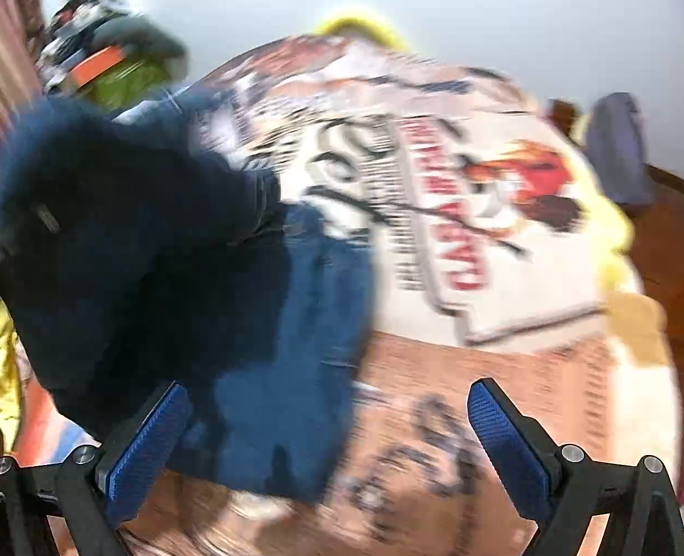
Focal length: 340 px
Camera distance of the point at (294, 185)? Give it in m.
0.338 m
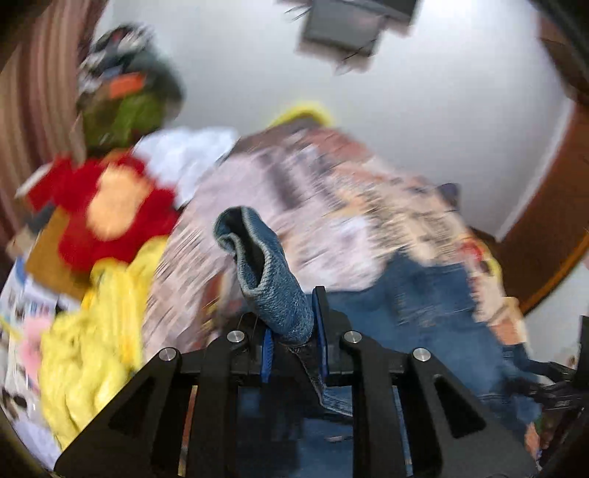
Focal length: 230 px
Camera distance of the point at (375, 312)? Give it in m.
0.291 m
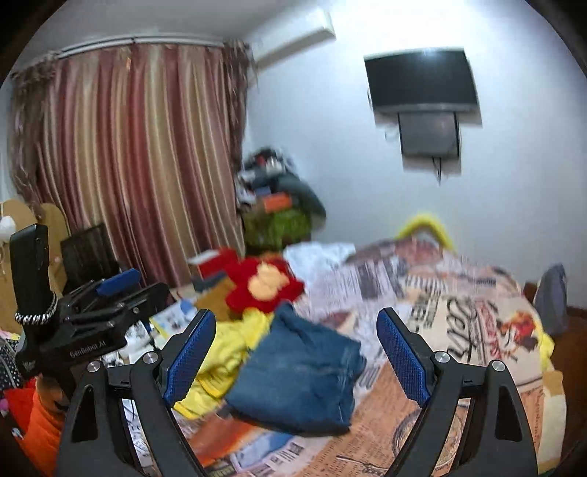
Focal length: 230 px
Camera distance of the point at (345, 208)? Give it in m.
1.807 m
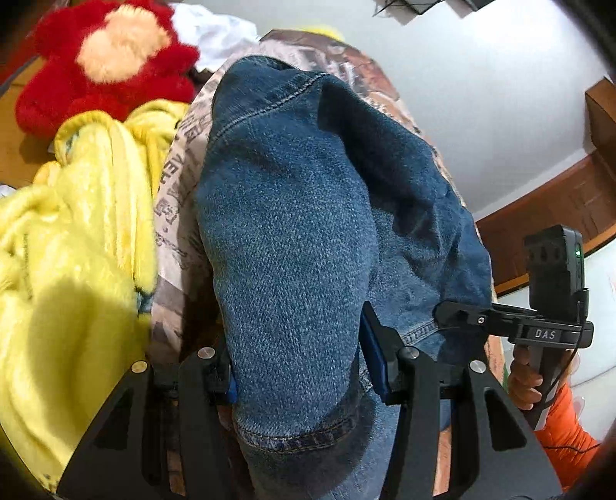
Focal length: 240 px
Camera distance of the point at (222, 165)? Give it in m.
0.107 m
